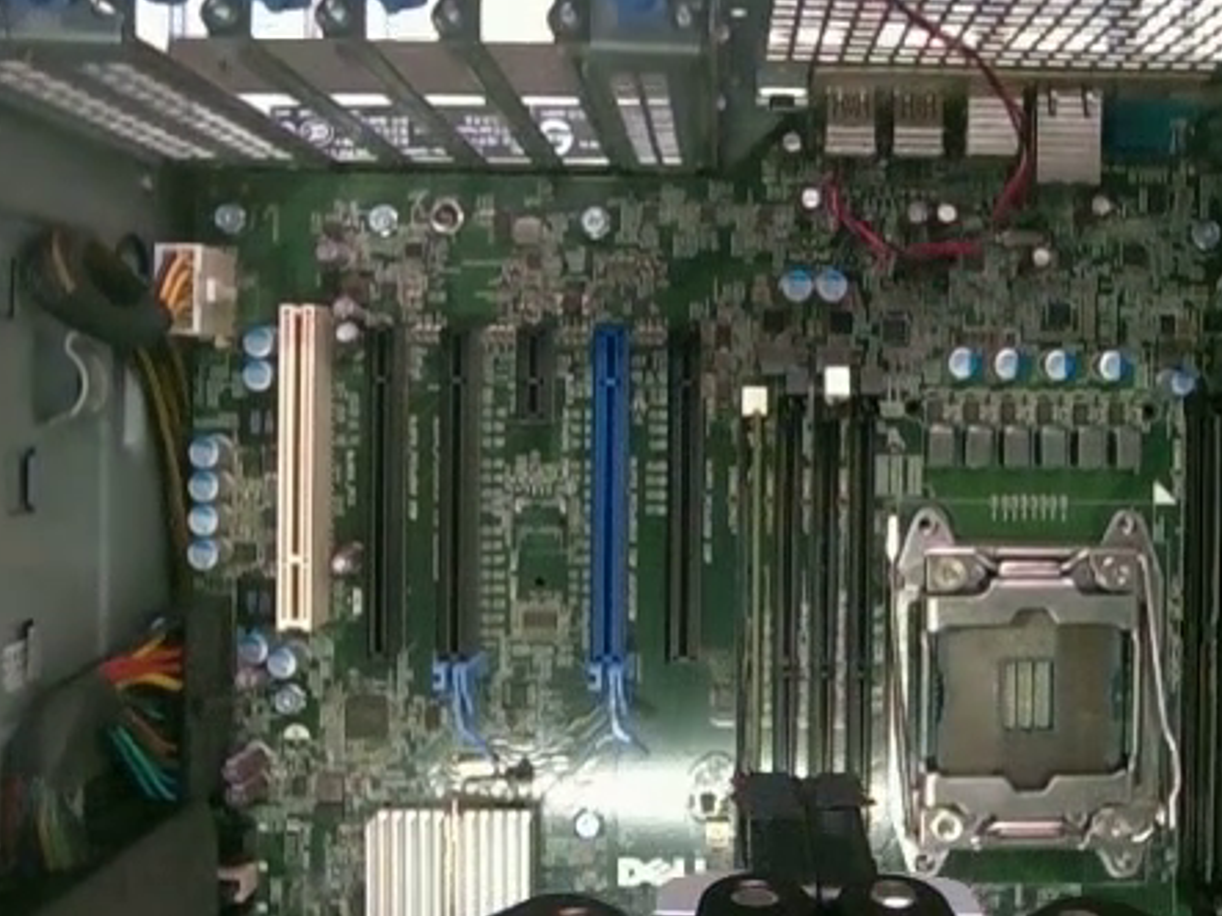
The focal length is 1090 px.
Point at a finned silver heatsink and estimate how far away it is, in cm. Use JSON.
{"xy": [453, 873], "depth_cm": 29.2}
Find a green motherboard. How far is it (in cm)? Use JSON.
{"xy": [696, 555], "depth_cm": 30.2}
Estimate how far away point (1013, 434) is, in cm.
29.8
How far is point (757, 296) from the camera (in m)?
0.303
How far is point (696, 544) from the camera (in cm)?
30.0
